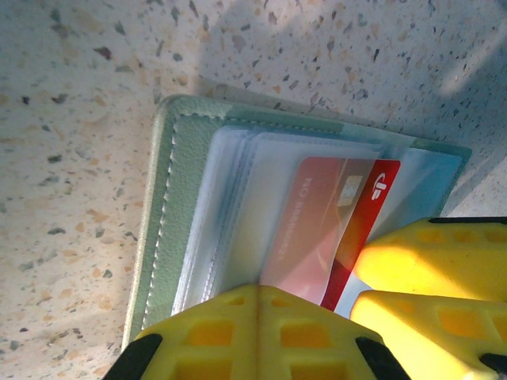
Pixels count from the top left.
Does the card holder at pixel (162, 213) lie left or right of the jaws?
left
